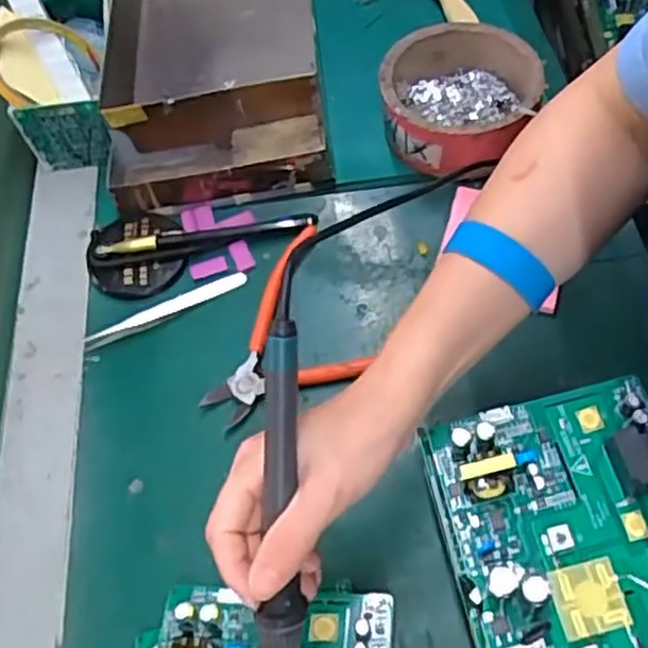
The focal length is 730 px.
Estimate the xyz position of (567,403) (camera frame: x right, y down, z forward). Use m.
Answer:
(0.125, 0.040, 0.369)

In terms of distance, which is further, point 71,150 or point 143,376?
point 71,150

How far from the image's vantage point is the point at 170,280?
52.9cm

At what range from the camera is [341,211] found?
0.54 metres

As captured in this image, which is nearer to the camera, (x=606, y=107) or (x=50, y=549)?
(x=606, y=107)

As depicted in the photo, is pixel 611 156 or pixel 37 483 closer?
pixel 611 156

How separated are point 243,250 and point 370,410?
236 millimetres

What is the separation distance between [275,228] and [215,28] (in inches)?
9.37

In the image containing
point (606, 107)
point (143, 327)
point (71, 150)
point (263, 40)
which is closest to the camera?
point (606, 107)

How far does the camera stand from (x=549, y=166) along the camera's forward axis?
34.4 cm

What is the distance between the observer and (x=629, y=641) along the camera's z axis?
1.036ft

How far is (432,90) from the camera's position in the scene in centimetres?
57.1

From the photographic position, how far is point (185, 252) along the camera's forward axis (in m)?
0.53

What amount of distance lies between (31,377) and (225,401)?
132 mm

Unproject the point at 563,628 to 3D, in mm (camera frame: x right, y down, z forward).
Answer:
(105, 131, 324)

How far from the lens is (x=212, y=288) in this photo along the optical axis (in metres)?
0.52

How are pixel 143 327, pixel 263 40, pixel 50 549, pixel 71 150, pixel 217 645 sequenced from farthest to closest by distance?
pixel 263 40 > pixel 71 150 > pixel 143 327 > pixel 50 549 > pixel 217 645

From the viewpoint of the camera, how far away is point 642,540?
0.33 m

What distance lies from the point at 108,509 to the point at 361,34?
0.45 metres

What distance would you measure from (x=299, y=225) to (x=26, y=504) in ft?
0.80

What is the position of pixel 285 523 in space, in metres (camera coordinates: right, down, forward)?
(-0.015, 0.080, 0.316)

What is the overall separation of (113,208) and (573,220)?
0.34 metres

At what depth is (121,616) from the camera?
1.406 ft
